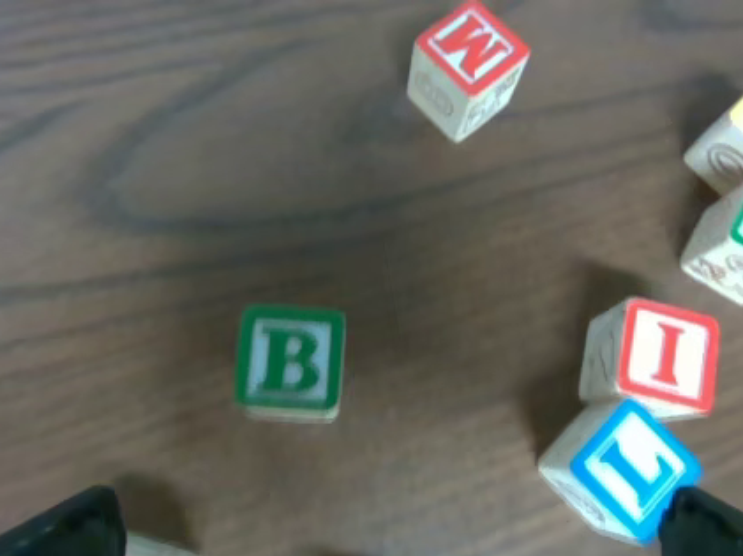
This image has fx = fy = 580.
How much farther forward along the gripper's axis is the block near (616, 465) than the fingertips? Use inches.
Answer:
2.3
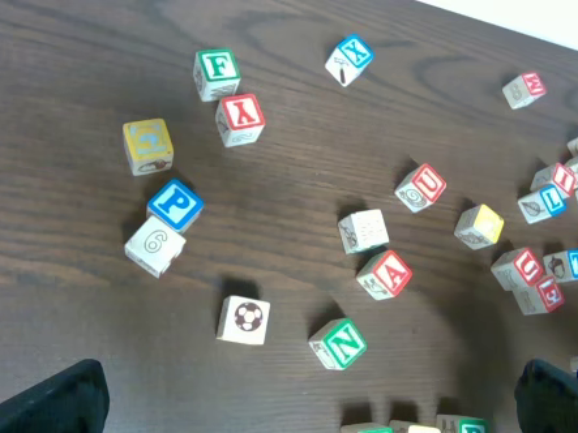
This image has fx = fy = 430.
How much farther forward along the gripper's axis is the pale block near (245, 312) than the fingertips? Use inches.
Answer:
7.0
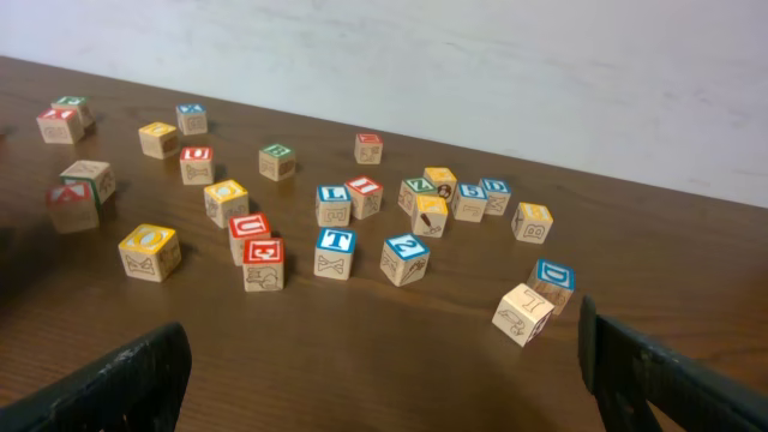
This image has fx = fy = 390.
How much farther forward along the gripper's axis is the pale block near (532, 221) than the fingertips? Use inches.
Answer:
11.5
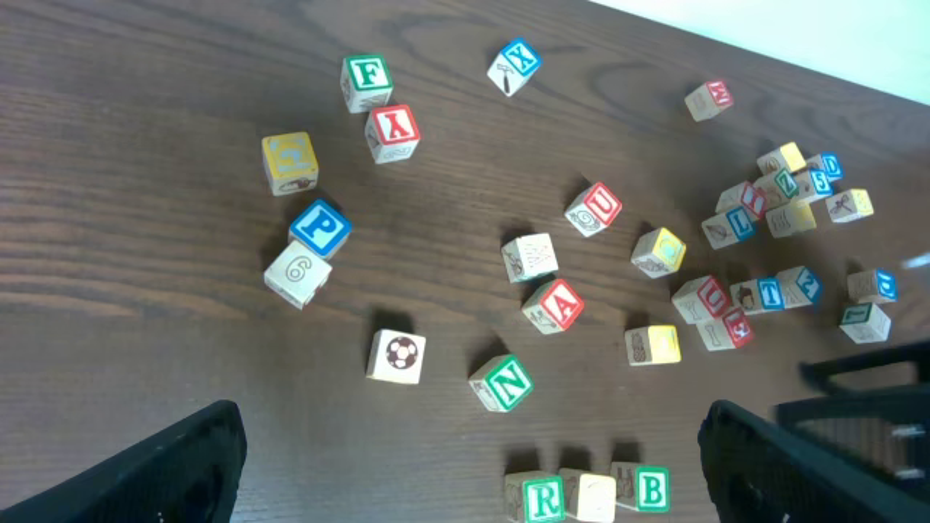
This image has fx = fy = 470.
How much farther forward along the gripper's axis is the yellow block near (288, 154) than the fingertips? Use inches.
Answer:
9.4
